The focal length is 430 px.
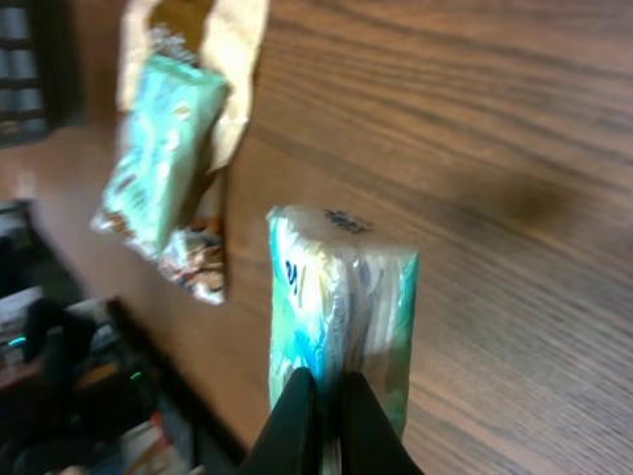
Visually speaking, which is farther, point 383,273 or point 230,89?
point 230,89

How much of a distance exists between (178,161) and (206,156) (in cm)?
2.0

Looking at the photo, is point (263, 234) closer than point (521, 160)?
No

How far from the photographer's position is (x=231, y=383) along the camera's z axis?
14.97 inches

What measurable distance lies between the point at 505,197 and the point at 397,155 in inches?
2.13

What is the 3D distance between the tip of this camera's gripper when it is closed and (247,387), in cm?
28.6

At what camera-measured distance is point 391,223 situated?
206 mm

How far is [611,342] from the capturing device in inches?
5.63

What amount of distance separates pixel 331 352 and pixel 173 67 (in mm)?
251

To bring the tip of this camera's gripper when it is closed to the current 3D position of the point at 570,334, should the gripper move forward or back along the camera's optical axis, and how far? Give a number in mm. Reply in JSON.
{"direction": "forward", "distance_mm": 59}

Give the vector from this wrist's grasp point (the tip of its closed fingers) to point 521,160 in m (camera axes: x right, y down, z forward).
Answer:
(0.070, -0.063, 0.058)

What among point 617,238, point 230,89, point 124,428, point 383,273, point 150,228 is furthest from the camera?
point 124,428

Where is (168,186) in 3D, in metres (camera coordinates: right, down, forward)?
(-0.092, -0.032, 0.272)

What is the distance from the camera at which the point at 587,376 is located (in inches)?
5.98

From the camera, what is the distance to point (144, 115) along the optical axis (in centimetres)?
28.8

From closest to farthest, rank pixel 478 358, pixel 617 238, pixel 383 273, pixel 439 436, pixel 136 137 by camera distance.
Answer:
pixel 383 273, pixel 617 238, pixel 478 358, pixel 439 436, pixel 136 137

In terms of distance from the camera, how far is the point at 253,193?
288 millimetres

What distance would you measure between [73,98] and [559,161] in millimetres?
504

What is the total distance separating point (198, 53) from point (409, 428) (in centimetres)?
25.6

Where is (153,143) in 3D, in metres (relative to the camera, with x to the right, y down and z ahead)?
(-0.107, -0.062, 0.287)

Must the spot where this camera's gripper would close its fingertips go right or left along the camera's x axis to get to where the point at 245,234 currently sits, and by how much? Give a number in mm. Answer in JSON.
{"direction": "left", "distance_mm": 55}

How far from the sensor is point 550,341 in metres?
0.160

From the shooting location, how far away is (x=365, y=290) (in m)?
0.093

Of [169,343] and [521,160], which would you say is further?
[169,343]

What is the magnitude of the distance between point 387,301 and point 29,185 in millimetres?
917

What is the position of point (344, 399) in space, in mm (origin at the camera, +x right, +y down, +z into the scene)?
(5, 30, 78)

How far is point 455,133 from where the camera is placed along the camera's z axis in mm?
170
